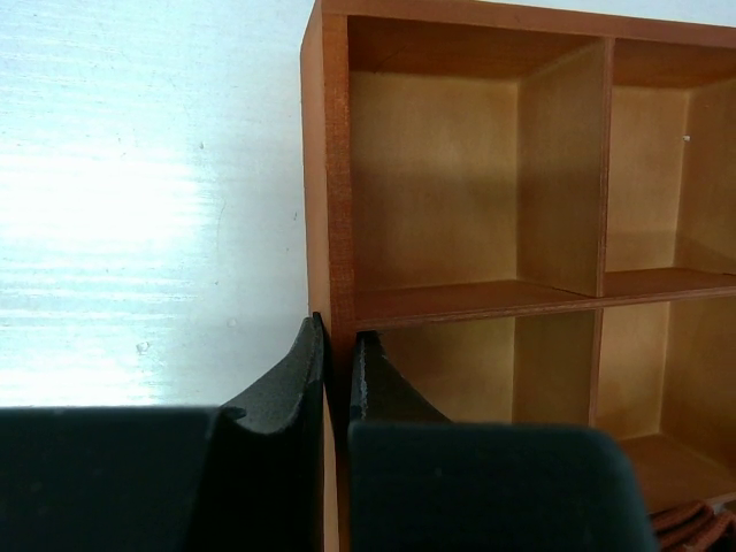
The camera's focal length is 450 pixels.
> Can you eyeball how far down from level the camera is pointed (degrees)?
73
